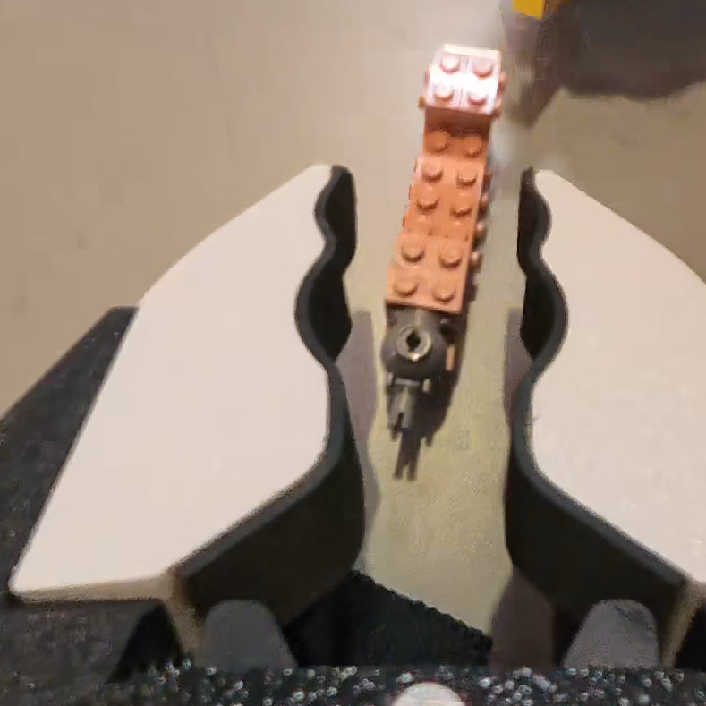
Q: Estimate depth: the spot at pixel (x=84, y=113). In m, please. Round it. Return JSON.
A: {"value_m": 0.21}
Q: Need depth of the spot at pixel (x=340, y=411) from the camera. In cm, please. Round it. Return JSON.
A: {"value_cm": 8}
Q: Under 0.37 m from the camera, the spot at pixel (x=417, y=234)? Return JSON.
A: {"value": true}
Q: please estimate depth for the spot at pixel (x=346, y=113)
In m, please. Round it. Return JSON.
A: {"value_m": 0.20}
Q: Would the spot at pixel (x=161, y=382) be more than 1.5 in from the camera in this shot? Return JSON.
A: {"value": true}
